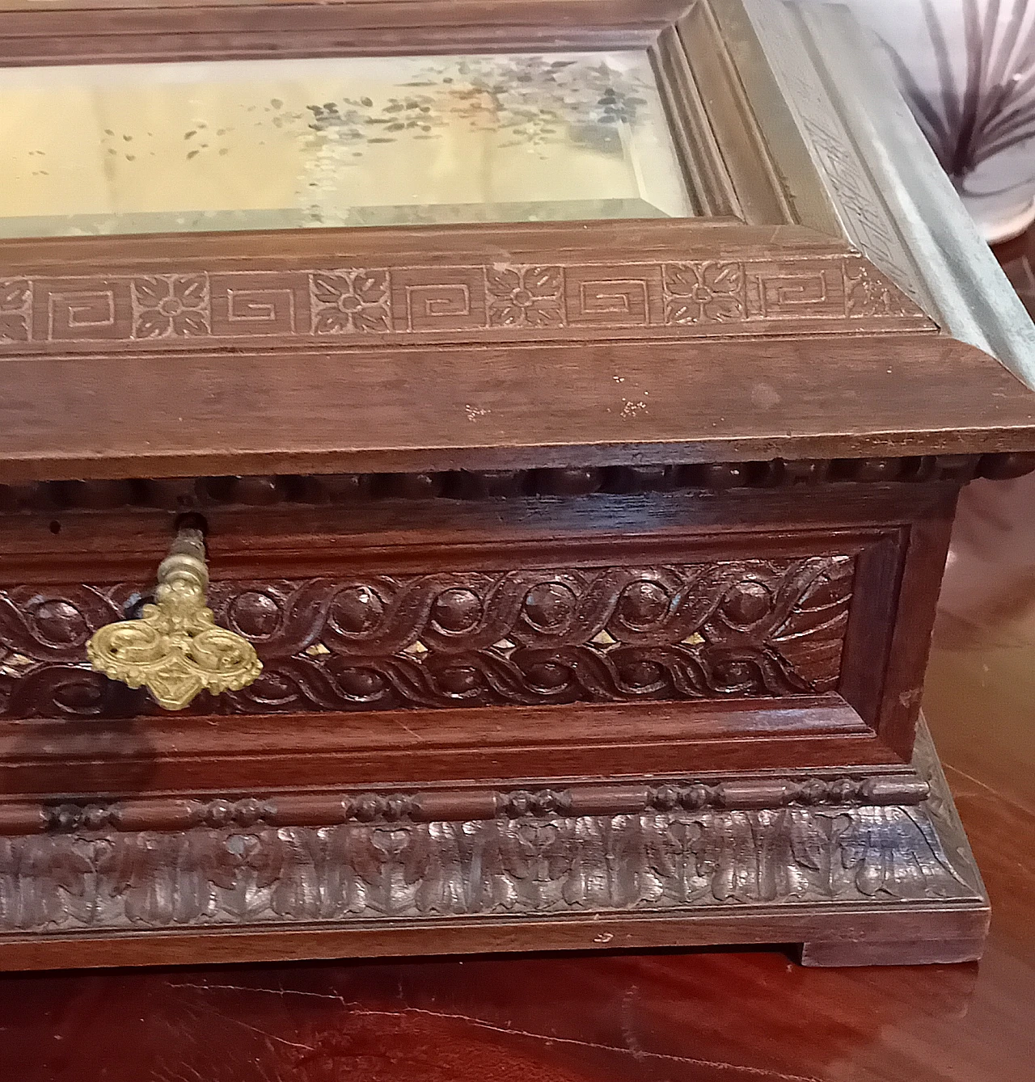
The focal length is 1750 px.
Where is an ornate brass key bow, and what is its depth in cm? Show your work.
Location: (175, 637)
Edges: (165, 707), (195, 529)
Size in pixels = sqrt((195 - 165)^2 + (707 - 529)^2) = 181 px
Physical size ≈ 3.6 cm
Depth = focal length * physical size / size in pixels = 1750 * 3.6 / 181 = 34.8 cm
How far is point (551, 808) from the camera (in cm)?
40.2
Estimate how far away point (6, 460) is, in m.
0.331
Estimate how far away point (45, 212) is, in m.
0.388
